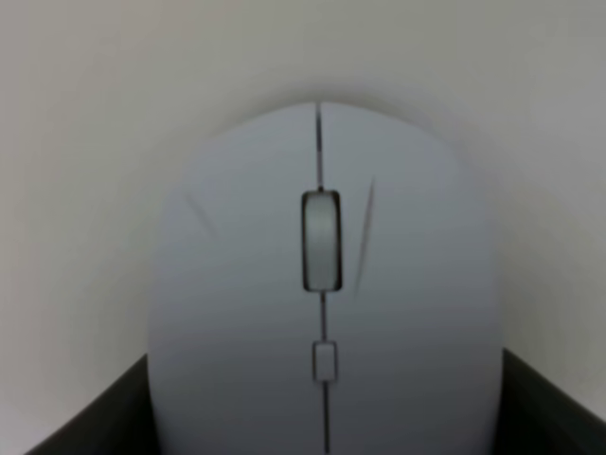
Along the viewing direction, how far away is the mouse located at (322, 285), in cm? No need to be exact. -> Maybe 8cm.
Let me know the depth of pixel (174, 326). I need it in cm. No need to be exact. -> Around 8cm.
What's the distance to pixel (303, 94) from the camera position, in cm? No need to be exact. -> About 10cm.
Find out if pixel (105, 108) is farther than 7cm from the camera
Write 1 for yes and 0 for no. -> 1
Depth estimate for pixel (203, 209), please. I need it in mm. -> That's 87mm.
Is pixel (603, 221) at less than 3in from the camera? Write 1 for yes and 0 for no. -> 0
